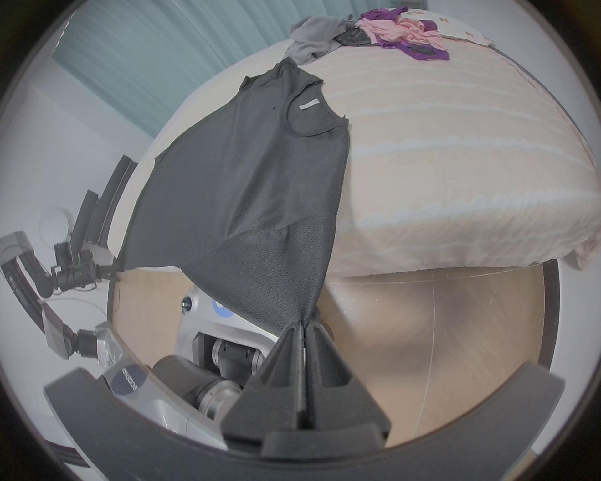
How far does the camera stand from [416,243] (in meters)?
0.16

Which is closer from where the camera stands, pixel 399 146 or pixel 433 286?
pixel 399 146

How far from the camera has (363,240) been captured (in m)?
0.17

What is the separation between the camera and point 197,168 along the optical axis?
0.26m

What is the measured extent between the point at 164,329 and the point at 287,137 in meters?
1.28

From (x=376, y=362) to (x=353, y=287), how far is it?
0.837 feet

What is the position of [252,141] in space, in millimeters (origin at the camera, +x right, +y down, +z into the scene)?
(-74, -157, 226)

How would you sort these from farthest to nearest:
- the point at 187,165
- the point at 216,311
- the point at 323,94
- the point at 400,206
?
the point at 216,311 > the point at 187,165 > the point at 323,94 > the point at 400,206

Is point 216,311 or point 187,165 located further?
point 216,311

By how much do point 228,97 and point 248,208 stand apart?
19.24 inches

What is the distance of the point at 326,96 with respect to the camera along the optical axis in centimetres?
21.0

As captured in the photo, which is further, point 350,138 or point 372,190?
point 350,138

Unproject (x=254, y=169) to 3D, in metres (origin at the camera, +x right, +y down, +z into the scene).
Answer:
(-0.055, -0.086, 0.185)

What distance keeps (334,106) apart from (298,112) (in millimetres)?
57

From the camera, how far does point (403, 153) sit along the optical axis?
13.7 centimetres

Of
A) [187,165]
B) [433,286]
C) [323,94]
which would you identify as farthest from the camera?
[433,286]

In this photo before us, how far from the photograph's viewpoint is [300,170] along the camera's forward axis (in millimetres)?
172

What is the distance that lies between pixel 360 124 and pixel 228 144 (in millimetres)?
219

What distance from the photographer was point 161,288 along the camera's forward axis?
916 millimetres

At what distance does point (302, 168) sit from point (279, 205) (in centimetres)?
5.1

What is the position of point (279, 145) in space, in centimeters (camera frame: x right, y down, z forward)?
(-2.7, -12.8, 19.8)

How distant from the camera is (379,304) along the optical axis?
460mm

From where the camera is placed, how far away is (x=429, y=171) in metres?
0.12
